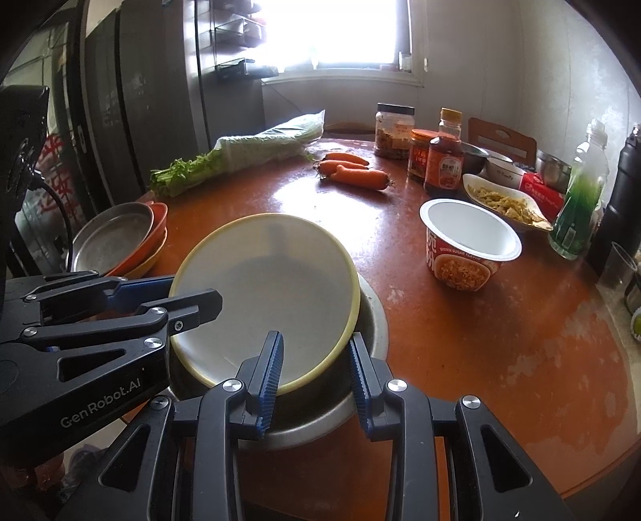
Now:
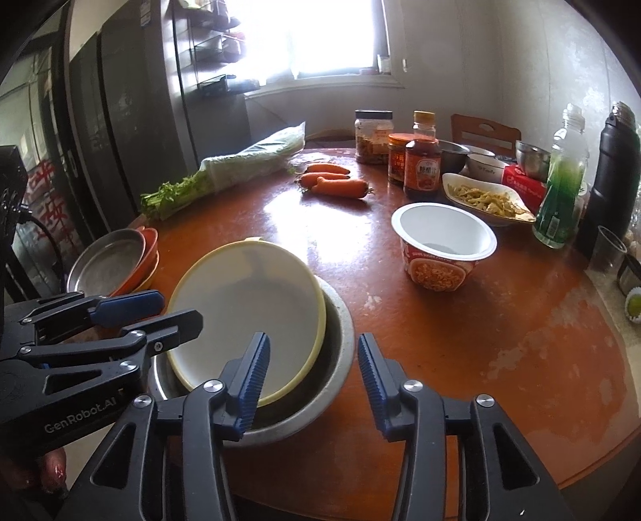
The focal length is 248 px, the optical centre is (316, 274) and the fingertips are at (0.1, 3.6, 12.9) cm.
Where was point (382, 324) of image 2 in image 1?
[405, 320]
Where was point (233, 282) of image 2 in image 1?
[252, 262]
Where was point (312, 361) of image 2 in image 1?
[336, 353]
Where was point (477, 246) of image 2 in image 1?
[503, 248]
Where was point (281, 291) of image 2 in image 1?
[306, 276]
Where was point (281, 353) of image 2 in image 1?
[299, 345]
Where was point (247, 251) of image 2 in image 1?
[269, 225]
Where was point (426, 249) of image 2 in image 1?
[455, 245]
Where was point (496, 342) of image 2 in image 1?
[515, 347]
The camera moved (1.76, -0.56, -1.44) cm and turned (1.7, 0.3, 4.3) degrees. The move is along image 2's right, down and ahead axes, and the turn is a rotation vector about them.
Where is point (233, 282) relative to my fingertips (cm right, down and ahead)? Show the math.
In image 1: (252, 262)
Lens distortion: too large to triangulate
Depth by eye ≈ 18.3 cm
Right of the camera ≈ -6.4 cm
Down from the camera ≈ 0.6 cm
Offset = (right, down, depth) − fingertips = (-6.4, 0.6, 18.3) − (0.1, 3.6, 12.9) = (-6.5, -3.0, 5.4) cm
Is that point where the fingertips would close? no
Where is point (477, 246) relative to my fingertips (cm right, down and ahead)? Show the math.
In image 1: (503, 248)
Lens distortion: too large to triangulate
Depth by eye ≈ 21.3 cm
Right of the camera ≈ 16.5 cm
Down from the camera ≈ -2.8 cm
Offset = (right, down, depth) − fingertips = (16.5, -2.8, 21.3) − (0.1, 3.6, 12.9) = (16.4, -6.4, 8.4) cm
Is that point where the fingertips would close? no
